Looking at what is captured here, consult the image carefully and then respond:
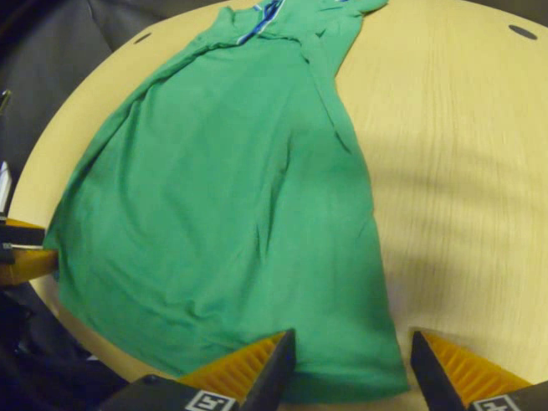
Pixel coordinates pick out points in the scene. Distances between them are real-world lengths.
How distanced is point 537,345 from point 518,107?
221 mm

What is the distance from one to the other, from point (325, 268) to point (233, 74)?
22.7cm

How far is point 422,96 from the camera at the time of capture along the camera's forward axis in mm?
174

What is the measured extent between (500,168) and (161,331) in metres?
0.262

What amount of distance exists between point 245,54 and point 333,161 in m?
0.201

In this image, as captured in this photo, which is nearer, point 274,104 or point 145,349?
point 145,349

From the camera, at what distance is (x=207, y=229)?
16.8 centimetres

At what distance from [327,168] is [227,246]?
0.267ft

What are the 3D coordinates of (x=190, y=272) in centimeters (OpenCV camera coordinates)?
(-5.5, 4.5, 16.0)

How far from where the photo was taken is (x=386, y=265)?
130 millimetres

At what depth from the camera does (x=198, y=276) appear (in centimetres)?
15.7

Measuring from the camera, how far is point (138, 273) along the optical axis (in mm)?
171

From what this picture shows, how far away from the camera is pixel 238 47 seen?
0.272 m

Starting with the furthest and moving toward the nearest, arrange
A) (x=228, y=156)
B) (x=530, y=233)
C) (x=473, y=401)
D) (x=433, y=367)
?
(x=228, y=156) → (x=530, y=233) → (x=433, y=367) → (x=473, y=401)

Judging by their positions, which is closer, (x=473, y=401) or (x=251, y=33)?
(x=473, y=401)

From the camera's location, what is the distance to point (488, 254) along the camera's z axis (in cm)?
11.3

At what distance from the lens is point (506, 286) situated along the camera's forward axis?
101mm

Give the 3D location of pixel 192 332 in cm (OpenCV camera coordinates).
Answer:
(-5.7, 8.5, 14.5)

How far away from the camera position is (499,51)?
185 millimetres

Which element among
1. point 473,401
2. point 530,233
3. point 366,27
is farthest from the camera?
point 366,27

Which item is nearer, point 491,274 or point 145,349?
point 491,274

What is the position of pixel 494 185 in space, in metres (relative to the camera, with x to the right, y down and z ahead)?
(0.138, -0.018, 0.128)

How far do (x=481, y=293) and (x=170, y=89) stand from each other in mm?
348
